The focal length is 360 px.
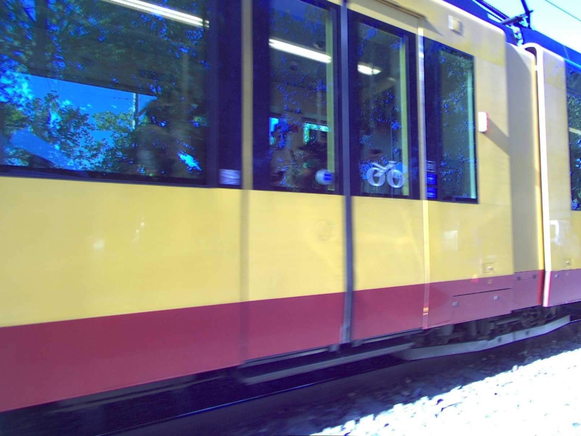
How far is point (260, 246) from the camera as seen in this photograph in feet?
7.32

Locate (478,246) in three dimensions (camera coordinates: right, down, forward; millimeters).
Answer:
(1745, 254, 3196)

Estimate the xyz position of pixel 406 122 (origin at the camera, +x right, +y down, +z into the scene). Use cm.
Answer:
(94, -74, 282)

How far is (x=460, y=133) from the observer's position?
3325mm

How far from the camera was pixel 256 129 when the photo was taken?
2.25 m

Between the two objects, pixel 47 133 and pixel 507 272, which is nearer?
pixel 47 133

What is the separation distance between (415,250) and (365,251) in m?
0.49

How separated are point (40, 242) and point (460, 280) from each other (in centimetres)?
301

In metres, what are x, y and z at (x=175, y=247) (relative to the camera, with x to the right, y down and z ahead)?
(-0.63, 0.16, 2.02)

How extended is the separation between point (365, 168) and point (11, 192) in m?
2.33

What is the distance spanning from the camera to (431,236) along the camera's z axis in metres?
2.92

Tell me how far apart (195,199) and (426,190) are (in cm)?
186

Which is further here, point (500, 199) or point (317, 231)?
point (500, 199)

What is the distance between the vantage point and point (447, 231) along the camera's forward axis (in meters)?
3.00

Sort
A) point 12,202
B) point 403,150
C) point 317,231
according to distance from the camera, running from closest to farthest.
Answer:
1. point 12,202
2. point 317,231
3. point 403,150

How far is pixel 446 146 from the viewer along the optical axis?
3.47m

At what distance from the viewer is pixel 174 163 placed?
2.12 m

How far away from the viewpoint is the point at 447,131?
3460 mm

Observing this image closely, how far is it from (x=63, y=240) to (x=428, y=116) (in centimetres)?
265

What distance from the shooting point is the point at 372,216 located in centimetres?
265

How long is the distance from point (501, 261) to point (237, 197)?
2.67 metres

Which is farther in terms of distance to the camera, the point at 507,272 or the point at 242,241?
the point at 507,272

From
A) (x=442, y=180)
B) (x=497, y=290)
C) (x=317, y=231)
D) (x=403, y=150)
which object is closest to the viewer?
(x=317, y=231)
